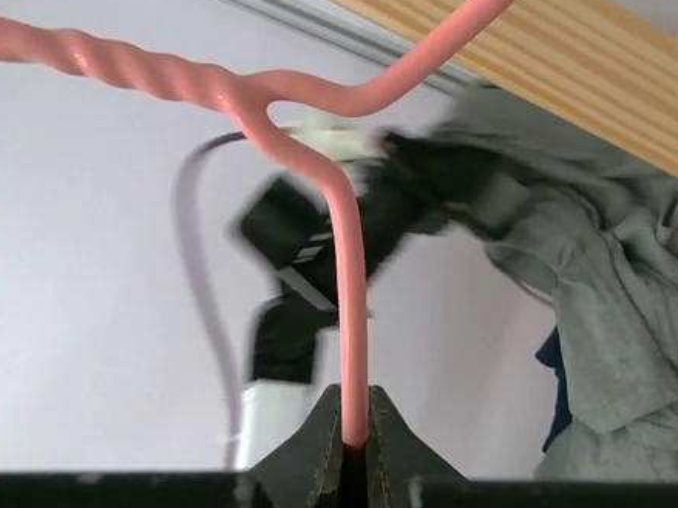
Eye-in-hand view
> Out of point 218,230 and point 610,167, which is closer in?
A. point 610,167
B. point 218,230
A
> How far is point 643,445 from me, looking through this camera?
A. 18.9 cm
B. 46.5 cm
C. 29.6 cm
B
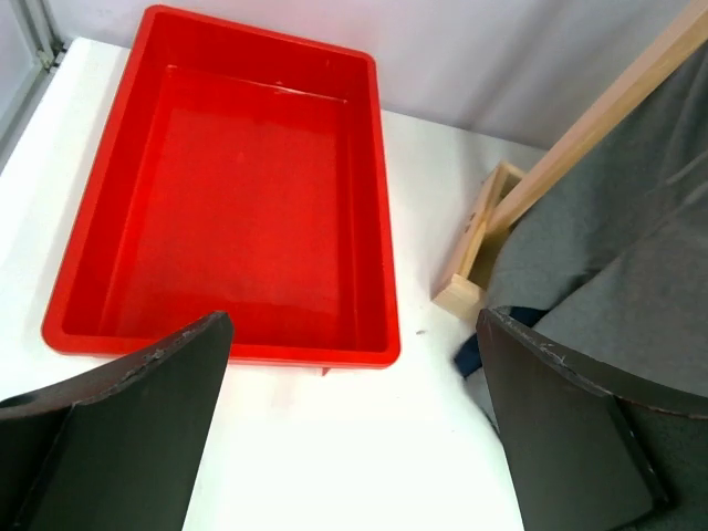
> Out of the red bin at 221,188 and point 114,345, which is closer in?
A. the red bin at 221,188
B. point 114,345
B
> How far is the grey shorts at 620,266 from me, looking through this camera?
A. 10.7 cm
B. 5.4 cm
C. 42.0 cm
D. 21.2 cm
C
